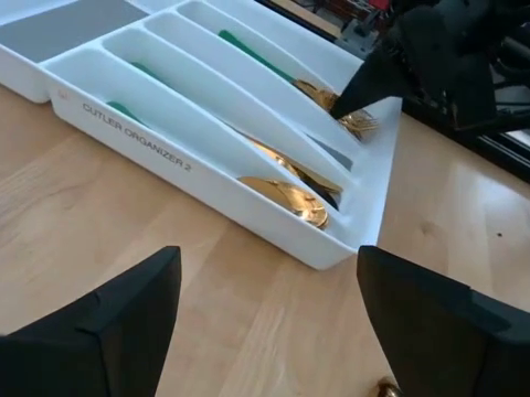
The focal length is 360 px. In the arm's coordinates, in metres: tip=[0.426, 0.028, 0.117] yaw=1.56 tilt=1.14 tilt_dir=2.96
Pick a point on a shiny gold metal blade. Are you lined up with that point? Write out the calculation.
Shiny gold metal blade: pixel (286, 194)
Spot straight below the gripper: (183, 382)
Error right in the picture ~ 0.055 m
Error up in the picture ~ 0.124 m
Picture right, in the arm's axes = (cos(yaw), sin(yaw)) = (cos(1.56), sin(1.56)) = (0.011, 1.000)
Picture up, in the arm's axes = (-sin(yaw), cos(yaw)) = (-1.000, 0.011)
Move = error right * picture right + error up * picture up = 0.055 * (0.011, 1.000) + 0.124 * (-1.000, 0.011) = (-0.123, 0.056) m
Target = tip + move = (0.426, 0.028) + (-0.123, 0.056) = (0.303, 0.084) m
Length of the move = sqrt((-0.123)**2 + 0.056**2) = 0.135 m
Lined up (within 0.02 m)? 0.135 >= 0.02, so no
